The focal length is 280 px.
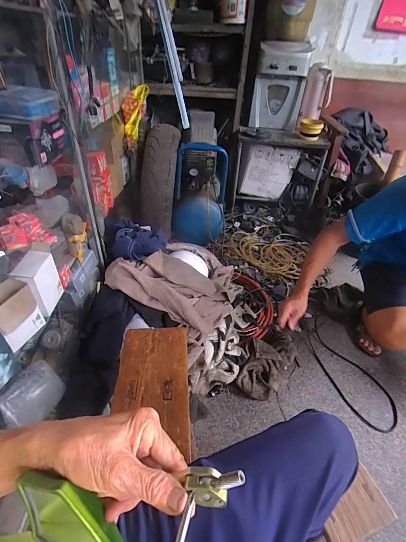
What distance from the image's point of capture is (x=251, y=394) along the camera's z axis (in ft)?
3.156

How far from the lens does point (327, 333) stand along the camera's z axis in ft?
4.024

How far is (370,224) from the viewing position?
2.987 ft

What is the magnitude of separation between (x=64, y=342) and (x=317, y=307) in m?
1.064

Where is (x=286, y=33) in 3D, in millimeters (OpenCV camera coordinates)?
(540, -1533, 1821)

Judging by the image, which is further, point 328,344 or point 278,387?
point 328,344

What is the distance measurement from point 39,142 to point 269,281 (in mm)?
1057

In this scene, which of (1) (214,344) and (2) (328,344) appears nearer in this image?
(1) (214,344)

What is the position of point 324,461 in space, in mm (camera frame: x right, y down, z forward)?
(150, 235, 347)

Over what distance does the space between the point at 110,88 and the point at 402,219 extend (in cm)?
118.8

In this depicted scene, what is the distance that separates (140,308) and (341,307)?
98.8 cm

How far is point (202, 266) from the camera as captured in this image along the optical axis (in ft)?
3.484

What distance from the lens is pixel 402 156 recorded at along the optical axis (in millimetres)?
1741

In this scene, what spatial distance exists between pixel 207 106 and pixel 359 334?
5.667ft

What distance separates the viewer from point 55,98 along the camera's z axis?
72.5 cm

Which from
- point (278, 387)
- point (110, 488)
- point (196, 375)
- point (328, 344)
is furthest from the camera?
point (328, 344)

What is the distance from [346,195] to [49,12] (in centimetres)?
182.1

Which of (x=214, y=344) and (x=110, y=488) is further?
(x=214, y=344)

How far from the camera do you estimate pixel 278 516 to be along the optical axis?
0.316 m

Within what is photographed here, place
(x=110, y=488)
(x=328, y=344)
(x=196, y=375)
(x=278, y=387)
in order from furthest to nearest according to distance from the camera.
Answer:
(x=328, y=344) > (x=278, y=387) > (x=196, y=375) > (x=110, y=488)

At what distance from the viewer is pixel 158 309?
34.52 inches

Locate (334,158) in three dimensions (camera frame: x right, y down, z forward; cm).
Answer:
(83.9, -71.5, 179.8)

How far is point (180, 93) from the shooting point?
1402mm
